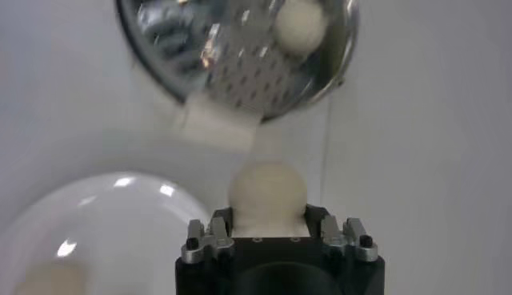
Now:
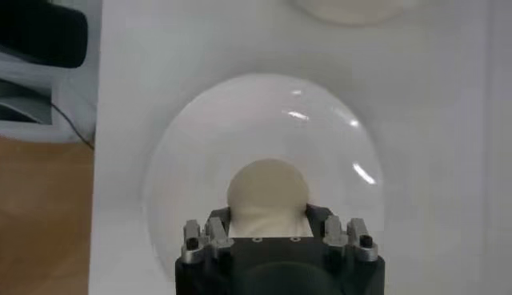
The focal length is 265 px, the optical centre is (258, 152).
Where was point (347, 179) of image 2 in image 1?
hidden
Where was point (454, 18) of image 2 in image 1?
[299, 126]
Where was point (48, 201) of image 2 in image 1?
out of view
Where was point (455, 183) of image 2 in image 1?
hidden
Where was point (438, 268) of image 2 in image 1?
out of view
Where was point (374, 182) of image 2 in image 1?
hidden
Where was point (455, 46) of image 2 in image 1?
[298, 148]
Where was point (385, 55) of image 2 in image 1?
[239, 153]
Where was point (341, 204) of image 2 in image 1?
hidden
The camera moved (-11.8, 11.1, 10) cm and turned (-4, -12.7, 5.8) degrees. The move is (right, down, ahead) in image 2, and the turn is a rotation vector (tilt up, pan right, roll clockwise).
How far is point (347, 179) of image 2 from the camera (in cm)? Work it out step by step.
In image 1: hidden, so can't triangulate
Depth ≈ 37.1 cm
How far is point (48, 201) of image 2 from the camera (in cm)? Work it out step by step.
In image 1: out of view, so can't triangulate
Depth ≈ 96.9 cm
